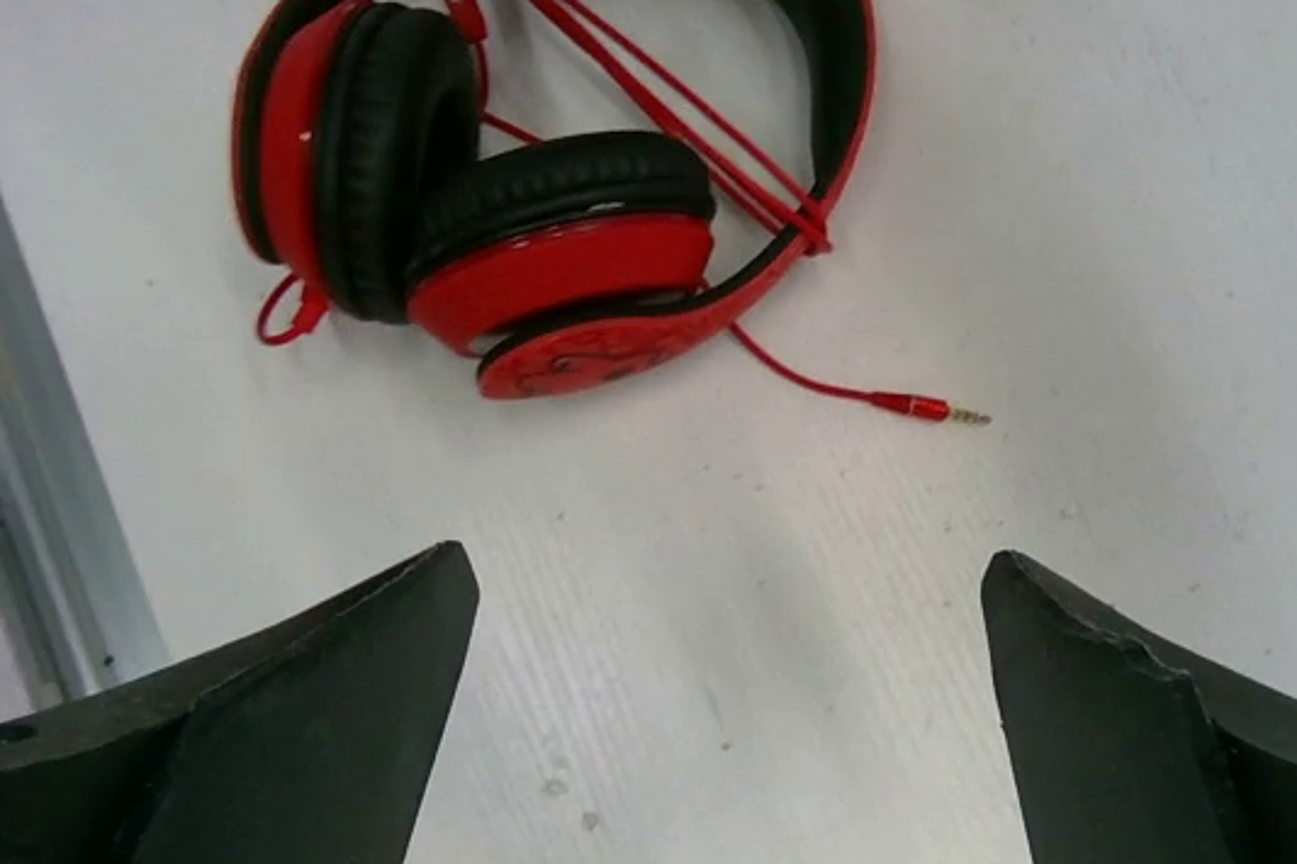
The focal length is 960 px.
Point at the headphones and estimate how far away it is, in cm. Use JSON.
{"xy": [553, 256], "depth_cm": 23.4}
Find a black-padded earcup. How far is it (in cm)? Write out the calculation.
Location: (395, 118)
Opposite edges: (366, 318), (418, 11)
Size in the image = sqrt((418 - 366)^2 + (318 - 11)^2) = 311 px
Actual size ≈ 7.9 cm
Distance = focal length * actual size / size in the image = 960 * 7.9 / 311 = 24.4 cm
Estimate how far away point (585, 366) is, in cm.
27.1
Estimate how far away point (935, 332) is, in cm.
31.4
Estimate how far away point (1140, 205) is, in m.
0.318
